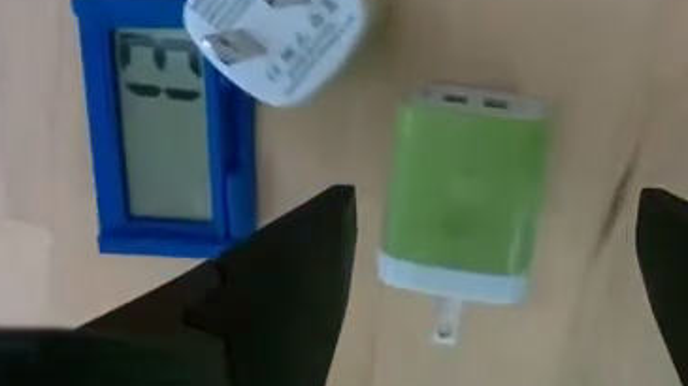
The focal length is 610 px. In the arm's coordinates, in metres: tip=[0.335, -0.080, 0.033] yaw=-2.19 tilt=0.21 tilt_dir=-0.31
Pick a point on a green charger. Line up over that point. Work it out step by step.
Green charger: pixel (466, 193)
Where the gripper would land: (492, 188)
Gap right in the image ≈ -0.006 m
Gap up in the image ≈ 0.000 m
Image right, in the arm's axes = (cos(yaw), sin(yaw)) = (cos(-2.19), sin(-2.19)) = (-0.580, -0.814)
Image up, in the arm's axes = (-sin(yaw), cos(yaw)) = (0.814, -0.580)
Move = gap right × image right + gap up × image up = -0.006 × (-0.580, -0.814) + 0.000 × (0.814, -0.580) = (0.003, 0.005) m
Goal = tip + move = (0.335, -0.080) + (0.003, 0.005) = (0.338, -0.075) m
Distance to move = √(0.003² + 0.005²) = 0.006 m
Lined up already (within 0.02 m)? 0.006 < 0.02, so yes
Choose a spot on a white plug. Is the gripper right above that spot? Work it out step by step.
White plug: pixel (276, 14)
Where the gripper would land: (492, 188)
Gap right in the image ≈ -0.040 m
Gap up in the image ≈ 0.035 m
Image right, in the arm's axes = (cos(yaw), sin(yaw)) = (cos(-2.19), sin(-2.19)) = (-0.580, -0.814)
Image up, in the arm's axes = (-sin(yaw), cos(yaw)) = (0.814, -0.580)
Move = gap right × image right + gap up × image up = -0.040 × (-0.580, -0.814) + 0.035 × (0.814, -0.580) = (0.052, 0.012) m
Goal = tip + move = (0.335, -0.080) + (0.052, 0.012) = (0.387, -0.068) m
Distance to move = √(0.052² + 0.012²) = 0.053 m
Lined up (within 0.02 m)? 0.053 ≥ 0.02, so no
